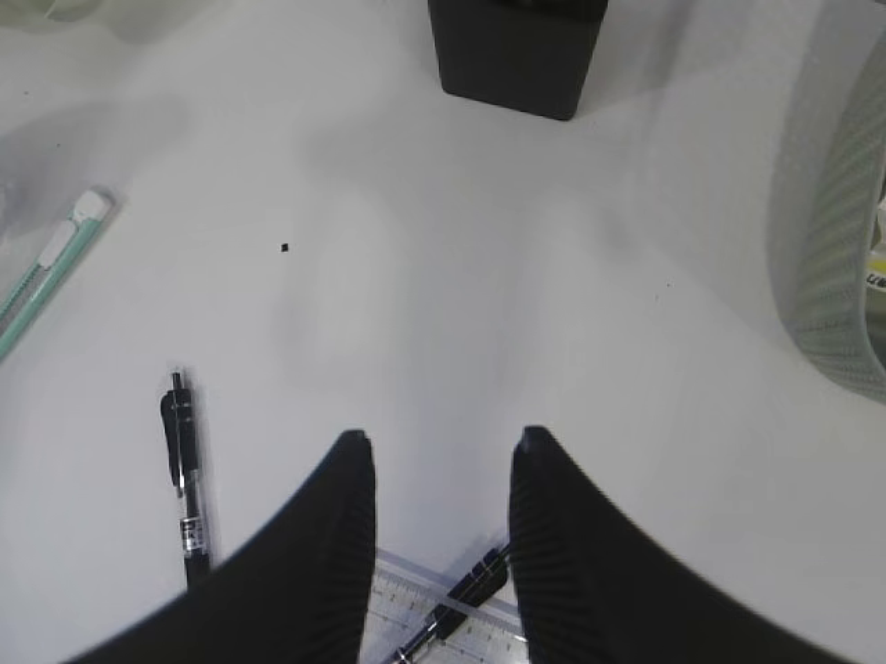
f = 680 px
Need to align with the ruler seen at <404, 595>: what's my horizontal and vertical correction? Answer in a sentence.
Shift it 0.015 metres to the left and 0.202 metres down.
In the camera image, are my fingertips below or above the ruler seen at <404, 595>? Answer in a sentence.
The fingertips appear above the ruler seen at <404, 595> in the camera image.
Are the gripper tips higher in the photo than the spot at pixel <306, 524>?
Yes.
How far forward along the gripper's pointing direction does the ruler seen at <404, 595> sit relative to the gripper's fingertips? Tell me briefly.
Around 0.153 metres forward.
